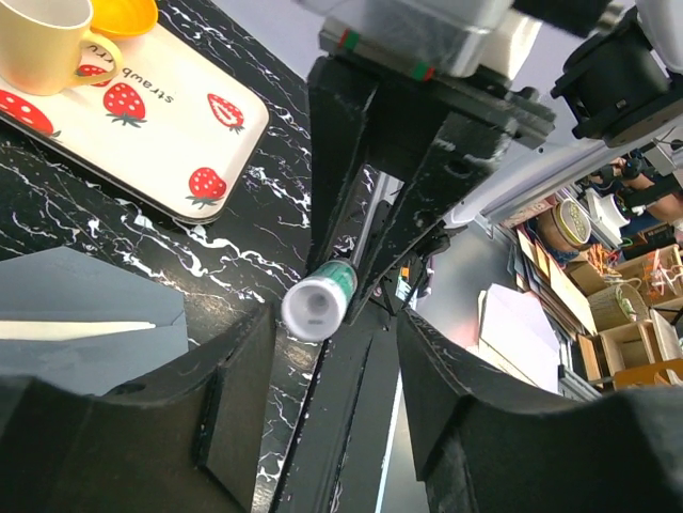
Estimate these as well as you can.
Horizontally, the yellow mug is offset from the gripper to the left.
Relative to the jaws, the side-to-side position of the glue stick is 6 millimeters to the left.
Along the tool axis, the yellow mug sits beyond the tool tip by 307 millimeters.
